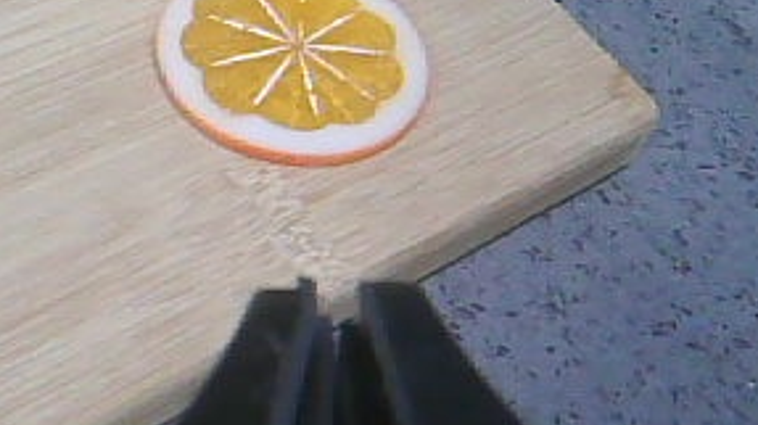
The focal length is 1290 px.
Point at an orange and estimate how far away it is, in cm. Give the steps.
Location: (289, 56)
Edge pixels: (159, 60), (426, 60)
Span in pixels = 426 - 159 = 267 px
Physical span ~ 5.8 cm
Depth = focal length * physical span / span in pixels = 1290 * 5.8 / 267 = 28.0 cm
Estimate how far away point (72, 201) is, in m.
0.246
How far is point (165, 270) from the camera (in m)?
0.240
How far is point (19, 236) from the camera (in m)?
0.239
